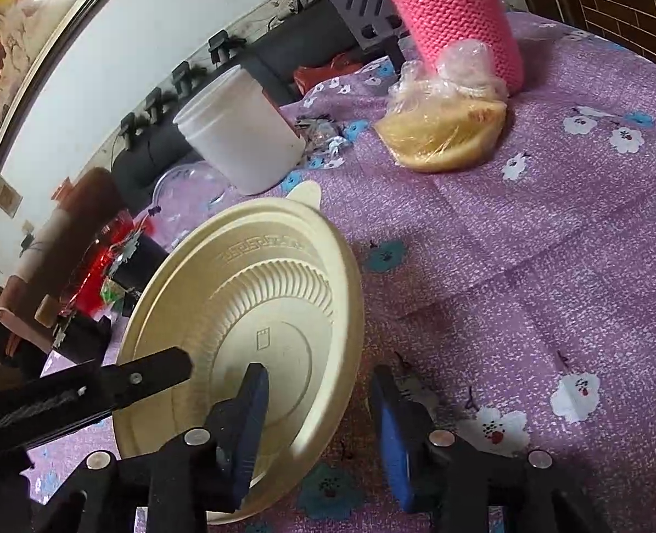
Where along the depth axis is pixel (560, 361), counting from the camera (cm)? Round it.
Its depth is about 10 centimeters.

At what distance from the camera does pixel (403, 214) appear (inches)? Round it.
Around 8 inches.

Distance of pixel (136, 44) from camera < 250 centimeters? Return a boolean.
true

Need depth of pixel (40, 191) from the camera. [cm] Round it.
It's about 159 centimeters away.

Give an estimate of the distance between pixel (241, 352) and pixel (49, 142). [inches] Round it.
Roughly 84 inches in a straight line.

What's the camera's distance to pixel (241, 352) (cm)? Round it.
Around 18 centimeters.

